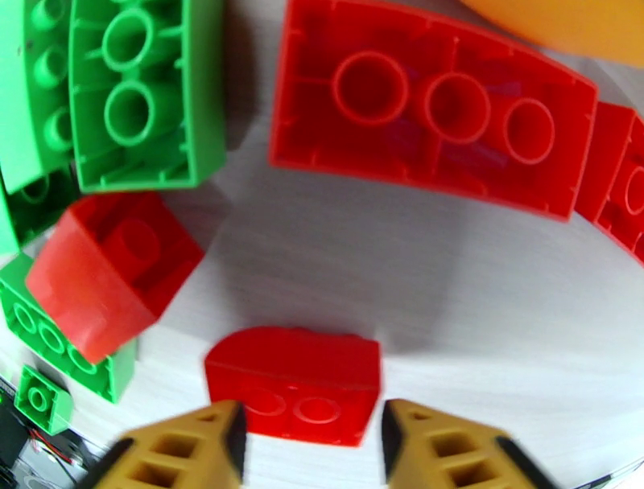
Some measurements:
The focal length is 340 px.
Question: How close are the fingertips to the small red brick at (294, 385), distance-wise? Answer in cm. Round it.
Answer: Approximately 2 centimetres.

